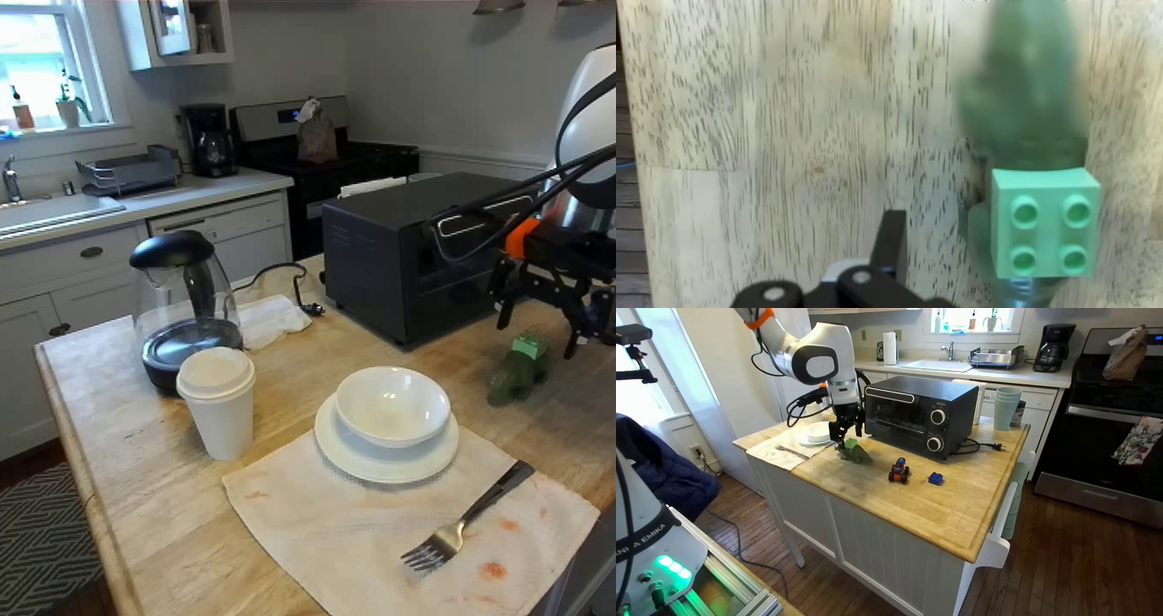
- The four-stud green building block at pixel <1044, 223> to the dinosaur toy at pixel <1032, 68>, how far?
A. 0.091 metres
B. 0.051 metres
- B
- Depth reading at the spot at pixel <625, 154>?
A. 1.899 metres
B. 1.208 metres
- B
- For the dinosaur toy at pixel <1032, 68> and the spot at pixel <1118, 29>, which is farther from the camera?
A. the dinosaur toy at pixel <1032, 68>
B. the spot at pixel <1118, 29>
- B
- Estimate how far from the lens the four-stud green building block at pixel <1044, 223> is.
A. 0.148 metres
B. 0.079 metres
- A
